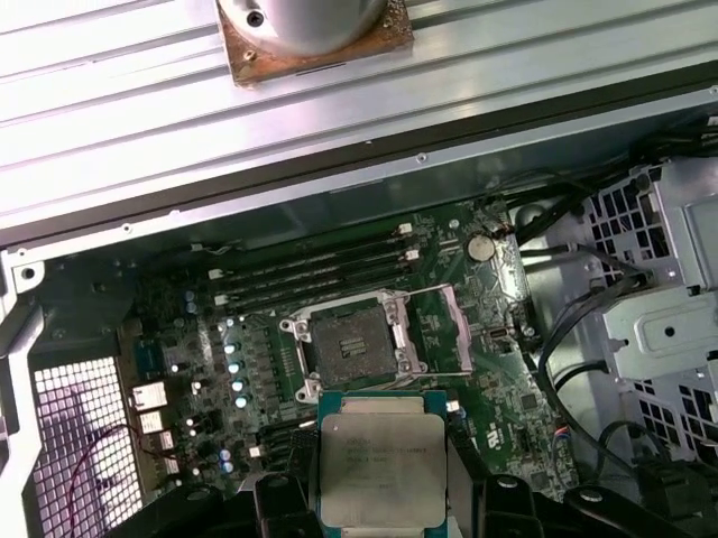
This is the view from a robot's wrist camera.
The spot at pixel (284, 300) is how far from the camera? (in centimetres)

The spot at pixel (284, 300) sits about 35 centimetres away.

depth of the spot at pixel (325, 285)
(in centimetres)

Depth: 35 centimetres.

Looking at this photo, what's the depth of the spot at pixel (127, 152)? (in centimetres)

It's 37 centimetres away.

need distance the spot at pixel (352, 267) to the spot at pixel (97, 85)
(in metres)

0.27 metres

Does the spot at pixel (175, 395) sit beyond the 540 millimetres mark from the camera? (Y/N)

N

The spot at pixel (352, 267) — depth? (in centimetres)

The spot at pixel (352, 267) sits about 35 centimetres away.

